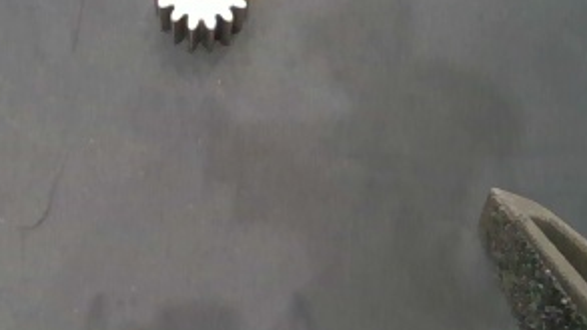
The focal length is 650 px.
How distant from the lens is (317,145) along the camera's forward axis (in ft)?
1.197

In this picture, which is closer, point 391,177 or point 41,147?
point 41,147

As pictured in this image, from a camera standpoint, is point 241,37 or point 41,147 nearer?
point 41,147

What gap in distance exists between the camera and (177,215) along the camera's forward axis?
34.6cm

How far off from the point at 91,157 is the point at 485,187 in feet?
0.700

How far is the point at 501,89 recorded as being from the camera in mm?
386

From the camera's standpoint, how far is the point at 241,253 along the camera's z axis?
13.68 inches

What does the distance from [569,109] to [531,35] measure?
0.149 ft

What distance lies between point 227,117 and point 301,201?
0.061m

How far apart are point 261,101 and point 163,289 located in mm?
116

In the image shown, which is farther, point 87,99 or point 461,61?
point 461,61

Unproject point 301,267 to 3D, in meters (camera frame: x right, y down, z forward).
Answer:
(0.003, 0.055, 0.351)

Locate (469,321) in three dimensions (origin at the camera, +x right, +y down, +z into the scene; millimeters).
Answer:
(91, 84, 360)

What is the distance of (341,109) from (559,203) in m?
0.127

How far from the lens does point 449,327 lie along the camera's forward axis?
0.357 meters

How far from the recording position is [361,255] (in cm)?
35.7

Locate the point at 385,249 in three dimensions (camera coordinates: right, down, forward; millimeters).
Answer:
(47, 46, 360)

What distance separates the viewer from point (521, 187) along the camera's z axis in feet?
1.239

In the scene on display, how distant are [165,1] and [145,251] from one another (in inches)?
5.11

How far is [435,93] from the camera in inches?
14.97

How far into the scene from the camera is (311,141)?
1.197 ft
